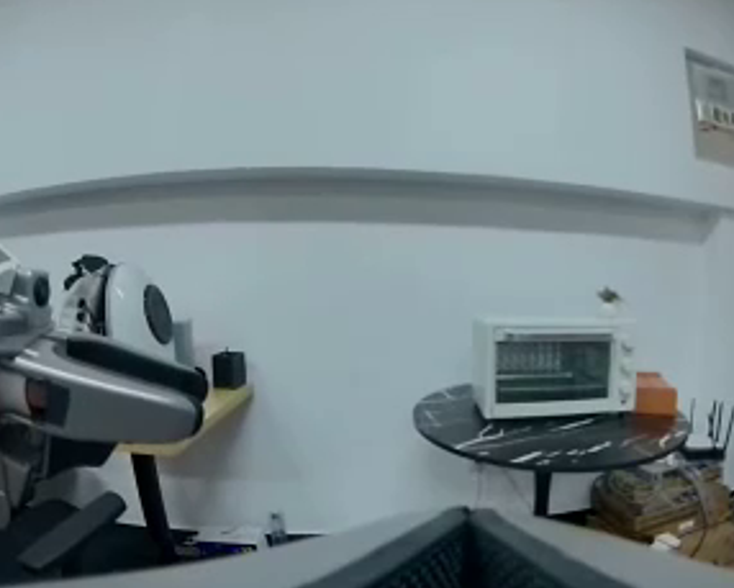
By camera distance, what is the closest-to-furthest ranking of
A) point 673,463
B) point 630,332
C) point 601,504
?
point 630,332 → point 673,463 → point 601,504

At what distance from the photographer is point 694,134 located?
1.224m

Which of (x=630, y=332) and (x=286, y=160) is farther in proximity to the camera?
(x=286, y=160)

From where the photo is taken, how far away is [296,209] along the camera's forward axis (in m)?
1.464

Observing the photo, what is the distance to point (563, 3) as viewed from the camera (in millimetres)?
1247

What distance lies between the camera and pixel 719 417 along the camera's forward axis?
1.159 m

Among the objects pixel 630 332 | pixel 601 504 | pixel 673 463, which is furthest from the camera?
pixel 601 504

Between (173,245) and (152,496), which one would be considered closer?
(152,496)

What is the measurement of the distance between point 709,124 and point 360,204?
5.217 feet

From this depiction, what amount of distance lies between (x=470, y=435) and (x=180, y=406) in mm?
779

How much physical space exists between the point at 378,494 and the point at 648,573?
1567 millimetres

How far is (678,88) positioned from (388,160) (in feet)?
4.283

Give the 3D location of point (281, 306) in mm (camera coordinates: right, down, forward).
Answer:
(-316, 46, 1463)

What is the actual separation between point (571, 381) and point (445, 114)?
0.981m

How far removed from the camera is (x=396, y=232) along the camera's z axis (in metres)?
1.437

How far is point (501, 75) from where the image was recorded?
126.2 centimetres

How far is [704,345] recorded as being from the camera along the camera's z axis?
1299 millimetres

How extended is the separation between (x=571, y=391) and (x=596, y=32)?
145.3 centimetres

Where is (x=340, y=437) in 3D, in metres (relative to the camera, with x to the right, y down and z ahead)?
(-0.117, 0.543, 1.450)

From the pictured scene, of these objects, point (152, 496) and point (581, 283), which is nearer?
point (152, 496)

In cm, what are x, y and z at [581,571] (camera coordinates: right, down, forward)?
(4.1, 5.9, 6.1)

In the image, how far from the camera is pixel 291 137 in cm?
131.4

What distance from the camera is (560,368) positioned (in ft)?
2.914
